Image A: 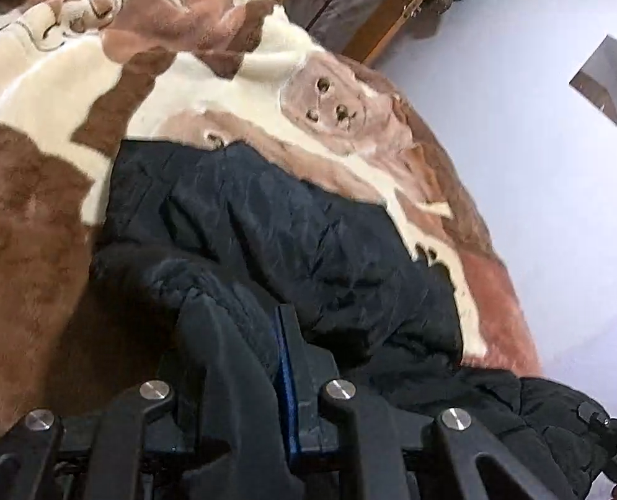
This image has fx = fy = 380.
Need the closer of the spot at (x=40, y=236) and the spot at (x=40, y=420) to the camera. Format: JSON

{"answer": "spot at (x=40, y=420)"}

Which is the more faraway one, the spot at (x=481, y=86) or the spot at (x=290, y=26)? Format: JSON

{"answer": "spot at (x=481, y=86)"}

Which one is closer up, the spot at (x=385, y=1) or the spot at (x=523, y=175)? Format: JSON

{"answer": "spot at (x=523, y=175)"}

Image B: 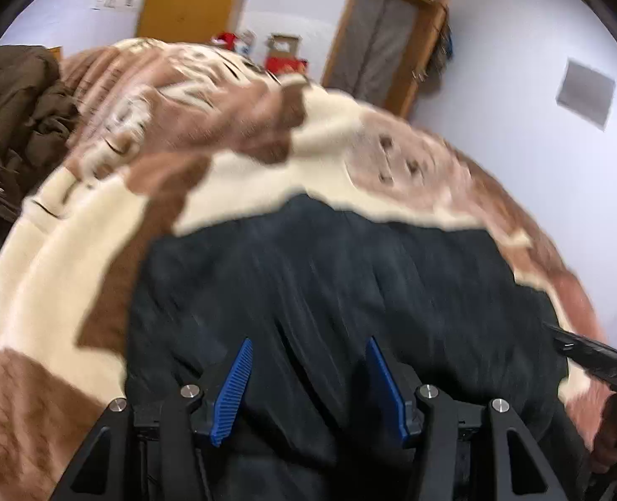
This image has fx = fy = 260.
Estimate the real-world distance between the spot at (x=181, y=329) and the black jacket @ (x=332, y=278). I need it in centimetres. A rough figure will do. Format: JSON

{"answer_cm": 10}

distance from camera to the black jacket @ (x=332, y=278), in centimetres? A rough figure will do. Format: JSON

{"answer_cm": 17}

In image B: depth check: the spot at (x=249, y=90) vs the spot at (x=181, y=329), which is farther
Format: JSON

{"answer": "spot at (x=249, y=90)"}

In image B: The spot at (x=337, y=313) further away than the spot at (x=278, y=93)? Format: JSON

{"answer": false}

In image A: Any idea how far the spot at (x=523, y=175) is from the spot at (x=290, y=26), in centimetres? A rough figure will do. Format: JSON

{"answer_cm": 133}

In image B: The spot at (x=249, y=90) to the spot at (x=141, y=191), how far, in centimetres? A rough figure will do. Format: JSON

{"answer_cm": 31}

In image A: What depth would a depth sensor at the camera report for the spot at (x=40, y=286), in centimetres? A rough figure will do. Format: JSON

{"answer_cm": 24}

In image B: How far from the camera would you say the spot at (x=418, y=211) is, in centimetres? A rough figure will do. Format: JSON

{"answer_cm": 44}

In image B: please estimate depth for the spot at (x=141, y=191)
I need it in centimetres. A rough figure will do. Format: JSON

{"answer_cm": 30}

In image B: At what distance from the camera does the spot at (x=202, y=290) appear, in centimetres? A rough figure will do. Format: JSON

{"answer_cm": 16}

